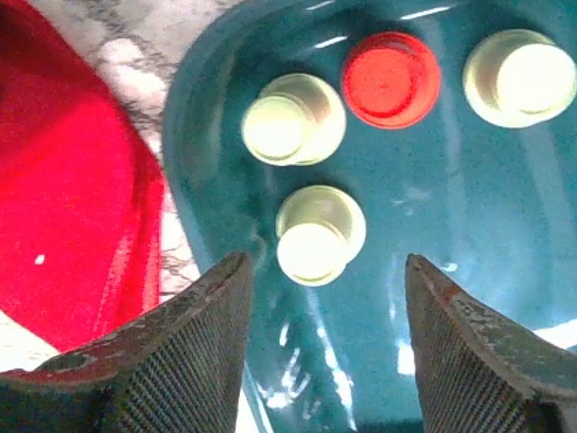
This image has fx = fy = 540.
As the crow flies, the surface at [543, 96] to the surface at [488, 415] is 13 cm.
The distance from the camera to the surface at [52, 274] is 26 cm.
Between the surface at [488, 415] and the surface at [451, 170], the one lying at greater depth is the surface at [451, 170].
